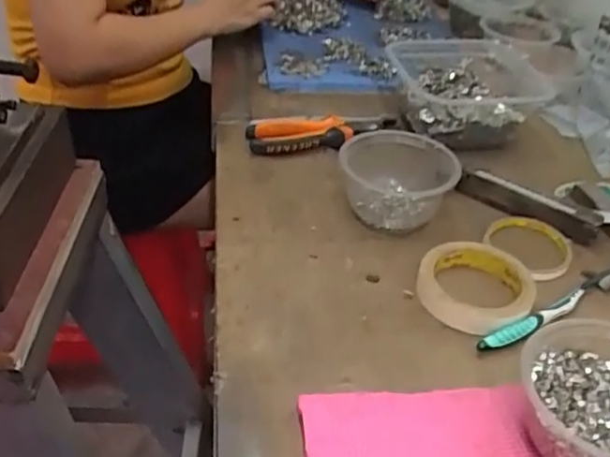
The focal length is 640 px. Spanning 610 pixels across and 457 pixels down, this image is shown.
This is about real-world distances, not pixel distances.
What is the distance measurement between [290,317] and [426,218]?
0.21 metres

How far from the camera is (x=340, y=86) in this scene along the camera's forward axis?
2.880 ft

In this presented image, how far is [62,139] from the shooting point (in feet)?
2.29

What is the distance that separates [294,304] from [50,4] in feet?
1.69

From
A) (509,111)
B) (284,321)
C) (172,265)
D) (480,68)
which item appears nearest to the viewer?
(284,321)

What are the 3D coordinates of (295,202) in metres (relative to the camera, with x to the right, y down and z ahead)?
(-0.009, -0.026, 0.652)

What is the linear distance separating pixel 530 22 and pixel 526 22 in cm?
1.1

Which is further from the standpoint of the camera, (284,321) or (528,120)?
(528,120)

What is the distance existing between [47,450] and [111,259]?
274 millimetres

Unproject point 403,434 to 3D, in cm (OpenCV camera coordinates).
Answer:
(6.7, 14.0, 43.5)

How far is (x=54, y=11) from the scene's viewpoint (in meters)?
0.79

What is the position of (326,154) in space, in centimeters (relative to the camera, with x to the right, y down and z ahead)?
(2.4, -8.3, 71.9)

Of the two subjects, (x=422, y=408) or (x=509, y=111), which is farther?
(x=509, y=111)

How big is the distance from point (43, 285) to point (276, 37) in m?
0.57

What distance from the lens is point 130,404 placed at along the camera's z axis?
3.453 feet

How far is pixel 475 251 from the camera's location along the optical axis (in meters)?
0.58

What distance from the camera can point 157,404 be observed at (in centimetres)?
100.1

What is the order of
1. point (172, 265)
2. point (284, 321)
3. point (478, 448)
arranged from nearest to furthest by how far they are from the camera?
point (478, 448), point (284, 321), point (172, 265)

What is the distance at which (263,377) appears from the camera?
0.48 meters

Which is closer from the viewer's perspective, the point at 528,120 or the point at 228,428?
the point at 228,428

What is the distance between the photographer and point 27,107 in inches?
25.89

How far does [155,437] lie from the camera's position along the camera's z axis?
115.4 cm

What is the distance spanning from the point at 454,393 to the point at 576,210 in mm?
264
